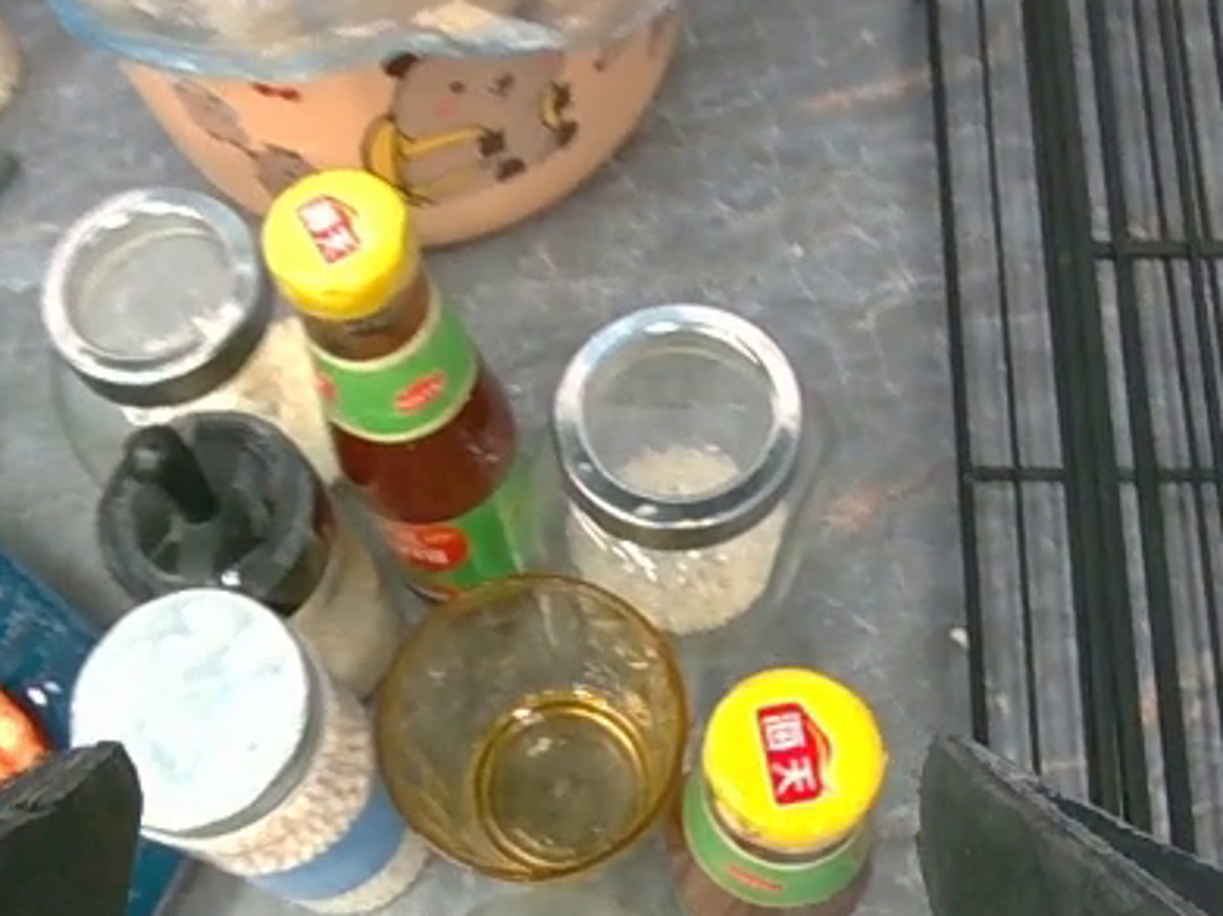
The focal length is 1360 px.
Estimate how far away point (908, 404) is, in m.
0.472
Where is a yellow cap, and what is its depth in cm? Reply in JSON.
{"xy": [792, 758], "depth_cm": 24.4}
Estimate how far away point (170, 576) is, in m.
0.363
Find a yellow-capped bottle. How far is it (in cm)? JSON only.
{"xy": [417, 404], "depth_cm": 33.7}
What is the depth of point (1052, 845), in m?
0.111
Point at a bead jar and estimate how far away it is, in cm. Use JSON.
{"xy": [204, 689], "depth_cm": 30.7}
